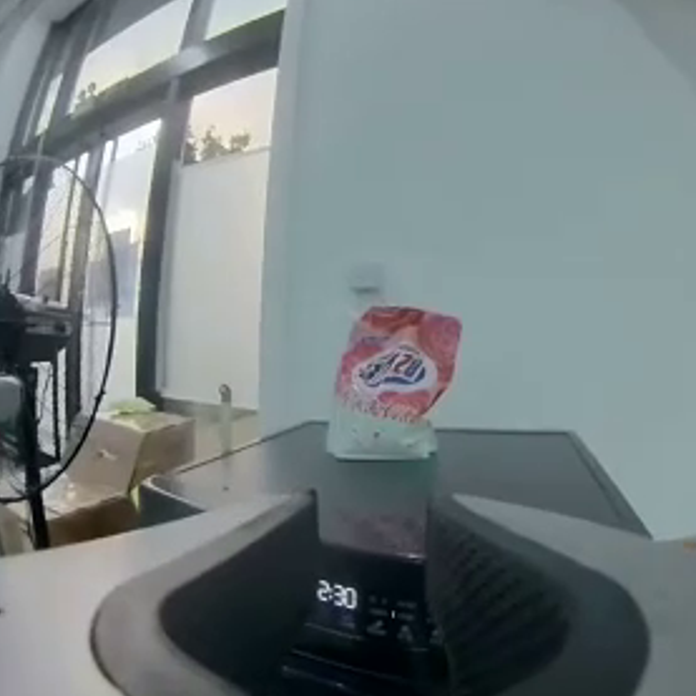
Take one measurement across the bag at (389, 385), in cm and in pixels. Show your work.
Actual size ~ 18.3 cm
Opposite edges: (337, 375), (441, 395)
Size in pixels = sqrt((441 - 337)**2 + (395 - 375)**2) = 106 px
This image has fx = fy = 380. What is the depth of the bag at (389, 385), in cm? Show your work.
Distance from the camera = focal length * actual size / size in pixels = 380 * 18.3 / 106 = 65.6 cm
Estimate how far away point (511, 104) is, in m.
1.086
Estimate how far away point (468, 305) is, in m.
1.085
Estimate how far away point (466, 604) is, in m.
0.086
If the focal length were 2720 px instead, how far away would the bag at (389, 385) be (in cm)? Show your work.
Distance from the camera = focal length * actual size / size in pixels = 2720 * 18.3 / 106 = 469.6 cm
